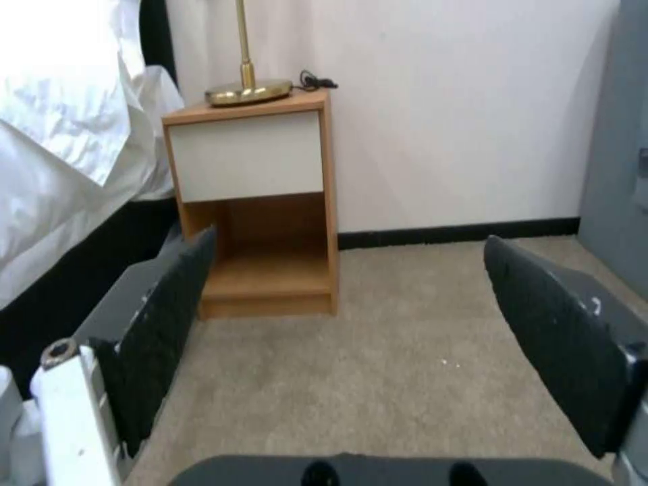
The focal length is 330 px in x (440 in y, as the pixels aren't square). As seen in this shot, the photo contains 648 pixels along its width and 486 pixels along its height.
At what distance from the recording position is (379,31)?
1.00 meters

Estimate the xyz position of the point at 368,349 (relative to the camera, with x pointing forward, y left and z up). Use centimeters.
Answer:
(80.1, -10.8, -20.1)

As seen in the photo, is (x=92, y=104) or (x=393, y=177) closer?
(x=92, y=104)

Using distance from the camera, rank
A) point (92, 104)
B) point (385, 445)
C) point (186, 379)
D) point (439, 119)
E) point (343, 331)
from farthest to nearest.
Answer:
point (439, 119), point (343, 331), point (186, 379), point (385, 445), point (92, 104)

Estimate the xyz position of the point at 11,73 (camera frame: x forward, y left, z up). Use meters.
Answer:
(0.468, 0.450, 0.180)

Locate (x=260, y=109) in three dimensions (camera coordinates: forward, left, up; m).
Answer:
(0.750, 0.144, 0.224)

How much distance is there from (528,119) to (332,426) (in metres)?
0.93

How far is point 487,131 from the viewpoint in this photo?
1050mm

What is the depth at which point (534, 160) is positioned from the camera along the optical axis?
41.80 inches

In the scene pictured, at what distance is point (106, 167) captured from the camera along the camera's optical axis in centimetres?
54.1

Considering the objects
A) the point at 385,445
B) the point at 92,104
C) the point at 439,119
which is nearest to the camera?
the point at 92,104

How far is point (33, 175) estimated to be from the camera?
0.48m

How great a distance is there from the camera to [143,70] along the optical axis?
822mm

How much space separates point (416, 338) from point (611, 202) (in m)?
0.67

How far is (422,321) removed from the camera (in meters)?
0.86

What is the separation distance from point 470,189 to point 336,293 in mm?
557

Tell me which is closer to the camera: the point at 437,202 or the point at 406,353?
the point at 406,353

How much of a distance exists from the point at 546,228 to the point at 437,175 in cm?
40.5

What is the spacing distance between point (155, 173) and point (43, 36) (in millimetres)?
317

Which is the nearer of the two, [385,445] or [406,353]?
[385,445]

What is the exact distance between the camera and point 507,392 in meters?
0.67

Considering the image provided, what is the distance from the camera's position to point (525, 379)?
2.267 feet

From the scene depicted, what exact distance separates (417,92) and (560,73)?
1.394ft
